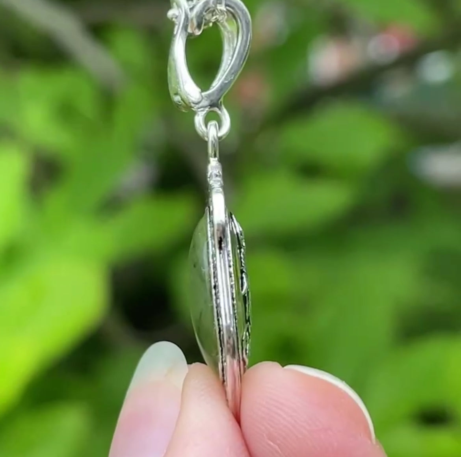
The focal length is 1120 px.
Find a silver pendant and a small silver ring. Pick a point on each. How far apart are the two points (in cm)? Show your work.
Silver pendant: pixel (220, 289), depth: about 11.5 cm
Small silver ring: pixel (213, 140), depth: about 12.0 cm
Gap in the image plane: about 1.6 cm
Depth gap = 12.0 - 11.5 = 0.5 cm
Straight-line distance = sqrt(gap in the image plane^2 + depth gap^2) = sqrt(1.6^2 + 0.5^2) = 1.7 cm
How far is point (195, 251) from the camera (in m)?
0.12
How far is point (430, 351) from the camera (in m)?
0.16
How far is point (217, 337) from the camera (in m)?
0.12
